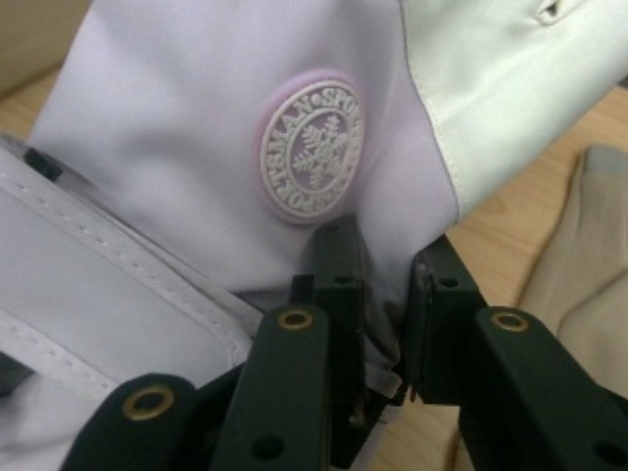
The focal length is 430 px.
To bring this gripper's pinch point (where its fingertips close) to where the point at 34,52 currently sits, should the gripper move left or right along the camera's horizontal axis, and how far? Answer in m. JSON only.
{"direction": "left", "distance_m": 0.162}

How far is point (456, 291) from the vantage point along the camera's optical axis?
0.075 meters

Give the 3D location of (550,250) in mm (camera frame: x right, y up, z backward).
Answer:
(115, -7, -200)

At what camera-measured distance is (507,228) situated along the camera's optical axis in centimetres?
20.9

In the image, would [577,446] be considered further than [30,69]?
No

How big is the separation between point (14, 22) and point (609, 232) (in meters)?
0.304

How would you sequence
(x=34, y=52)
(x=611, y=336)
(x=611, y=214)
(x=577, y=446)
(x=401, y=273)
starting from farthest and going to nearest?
(x=34, y=52)
(x=611, y=214)
(x=611, y=336)
(x=401, y=273)
(x=577, y=446)

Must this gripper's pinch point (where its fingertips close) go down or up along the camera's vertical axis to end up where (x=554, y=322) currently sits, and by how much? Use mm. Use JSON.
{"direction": "down", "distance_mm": 32}

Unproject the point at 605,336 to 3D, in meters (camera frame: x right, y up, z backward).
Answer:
(0.120, -0.042, -0.168)

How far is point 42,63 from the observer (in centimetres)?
23.9

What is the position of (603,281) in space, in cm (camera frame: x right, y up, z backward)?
(13.0, -2.1, -18.5)

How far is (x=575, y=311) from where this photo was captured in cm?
17.9

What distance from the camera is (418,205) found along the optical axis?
0.089 m

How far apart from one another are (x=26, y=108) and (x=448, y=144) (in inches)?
9.26

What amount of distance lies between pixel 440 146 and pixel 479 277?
4.91 inches

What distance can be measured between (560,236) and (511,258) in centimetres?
2.9

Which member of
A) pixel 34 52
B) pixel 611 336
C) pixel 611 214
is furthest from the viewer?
pixel 34 52

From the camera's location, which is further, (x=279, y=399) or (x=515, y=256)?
(x=515, y=256)

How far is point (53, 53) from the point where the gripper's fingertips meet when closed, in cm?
22.9

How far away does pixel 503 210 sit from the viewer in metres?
0.214

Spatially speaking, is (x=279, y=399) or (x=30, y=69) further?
(x=30, y=69)

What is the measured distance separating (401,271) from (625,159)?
198 mm

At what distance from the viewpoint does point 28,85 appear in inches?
9.46

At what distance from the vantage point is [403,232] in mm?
91

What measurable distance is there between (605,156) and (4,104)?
320mm

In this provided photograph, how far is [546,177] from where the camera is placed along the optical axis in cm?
22.6

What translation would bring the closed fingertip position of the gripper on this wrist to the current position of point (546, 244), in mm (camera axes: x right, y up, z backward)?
(101, 2, -94)
